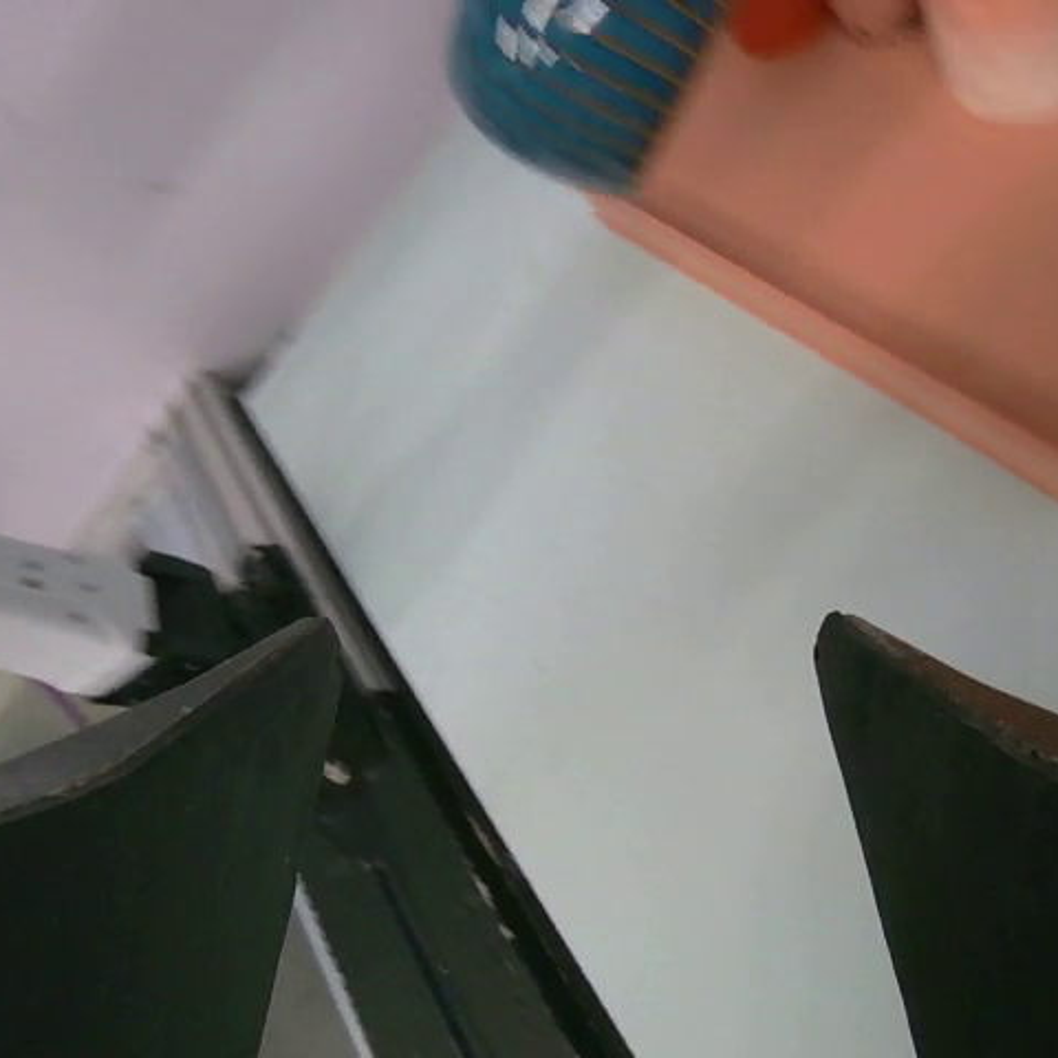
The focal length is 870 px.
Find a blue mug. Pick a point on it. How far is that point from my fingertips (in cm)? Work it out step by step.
Where the fingertips would meet: pixel (576, 632), depth: about 14.9 cm
Blue mug: pixel (585, 76), depth: about 22.4 cm
Forward = object depth - fingertip depth = 22.4 - 14.9 = 7.5 cm
Right of the fingertips: about 0.2 cm
Down from the fingertips: about -13.7 cm
Distance = sqrt(forward^2 + right^2 + down^2) = sqrt(7.5^2 + 0.2^2 + (-13.7)^2) = 15.6 cm
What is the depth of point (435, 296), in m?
0.618
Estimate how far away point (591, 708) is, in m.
0.470
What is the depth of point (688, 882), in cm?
41.9
